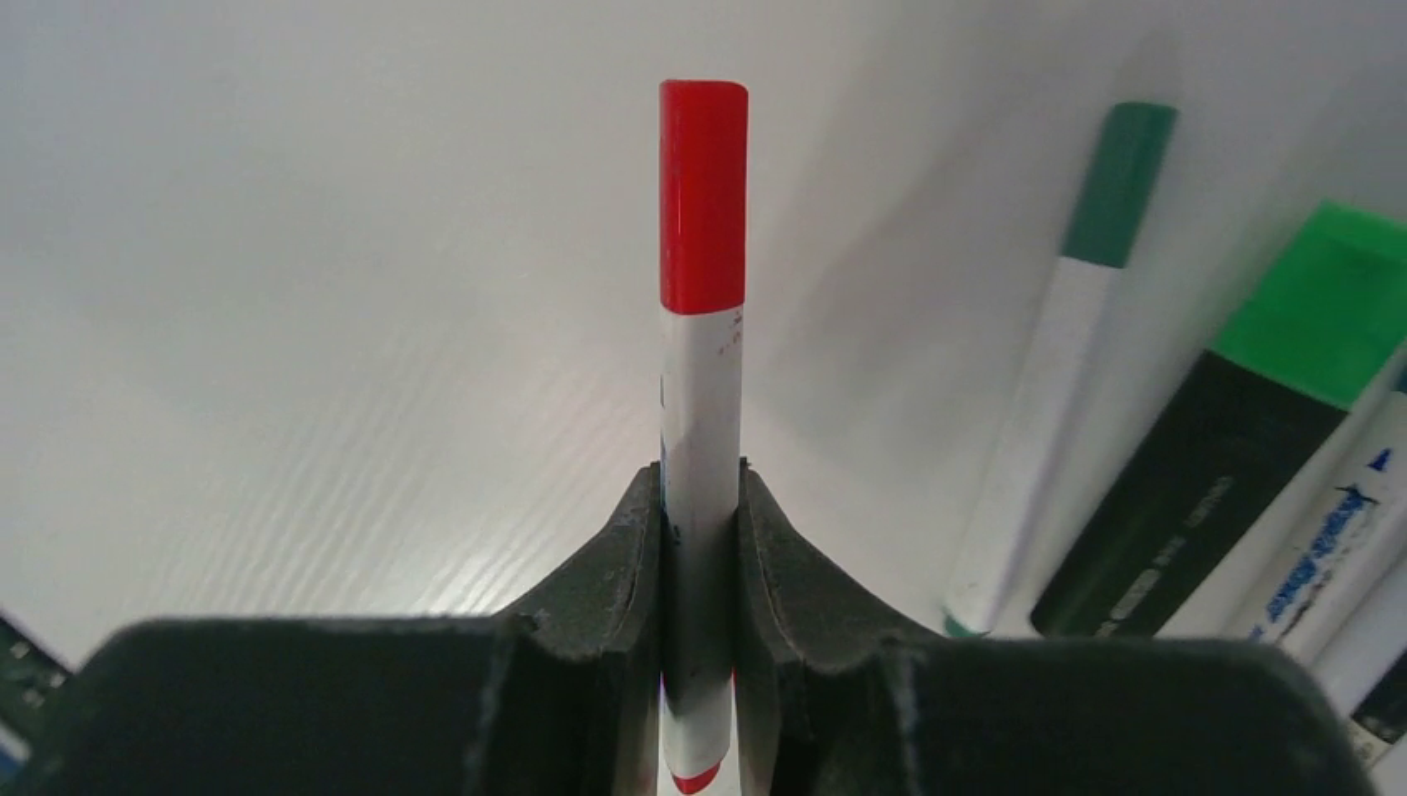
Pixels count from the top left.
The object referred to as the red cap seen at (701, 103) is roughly 3.0 cm long.
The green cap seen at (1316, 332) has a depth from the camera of 13.1 cm.
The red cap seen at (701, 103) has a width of 1.1 cm.
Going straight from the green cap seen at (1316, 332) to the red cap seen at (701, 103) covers 12.3 cm.
